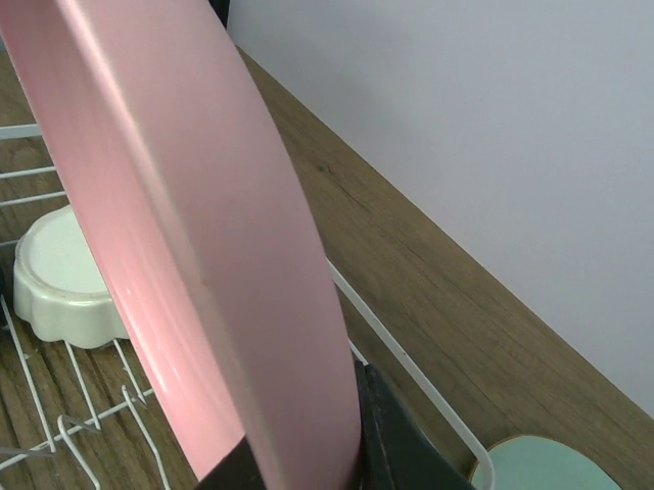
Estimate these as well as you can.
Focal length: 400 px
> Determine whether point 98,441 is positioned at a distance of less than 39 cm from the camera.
Yep
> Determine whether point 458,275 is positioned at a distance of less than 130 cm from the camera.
Yep
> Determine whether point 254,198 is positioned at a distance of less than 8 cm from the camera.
Yep
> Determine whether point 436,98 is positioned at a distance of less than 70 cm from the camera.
Yep
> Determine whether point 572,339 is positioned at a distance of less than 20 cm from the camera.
Nope
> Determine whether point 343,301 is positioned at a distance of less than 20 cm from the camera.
Nope
